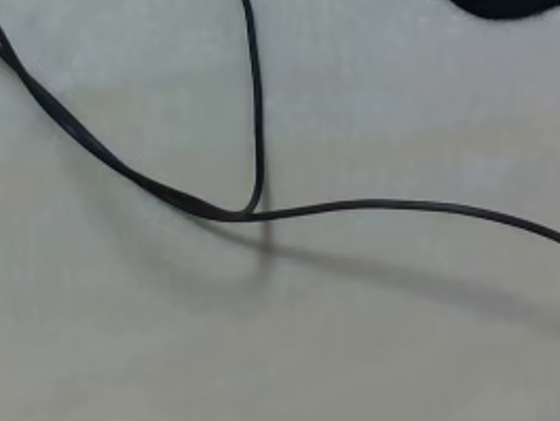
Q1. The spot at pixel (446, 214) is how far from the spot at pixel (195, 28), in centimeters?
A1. Approx. 9.8 cm.

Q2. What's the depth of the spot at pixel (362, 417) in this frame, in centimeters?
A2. Approx. 35.0 cm.

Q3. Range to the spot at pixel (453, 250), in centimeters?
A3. Approx. 37.6 cm.

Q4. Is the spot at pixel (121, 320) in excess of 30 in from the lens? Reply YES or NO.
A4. NO.

